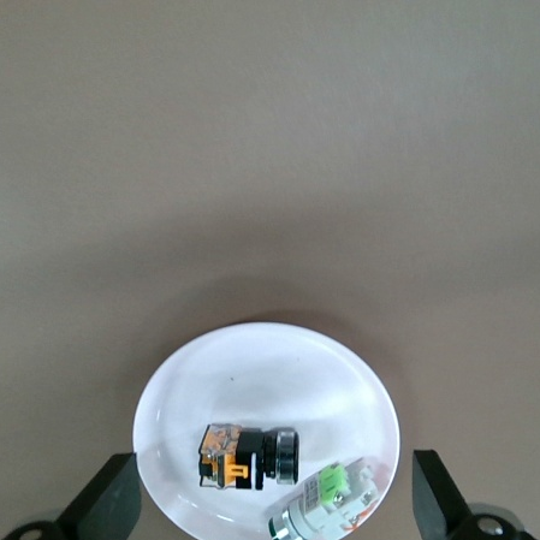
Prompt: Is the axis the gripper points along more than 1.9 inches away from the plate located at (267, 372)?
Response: No

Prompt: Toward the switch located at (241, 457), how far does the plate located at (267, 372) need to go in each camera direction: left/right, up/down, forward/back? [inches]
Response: Left: 0.6 inches, down: 2.1 inches and back: 0.8 inches

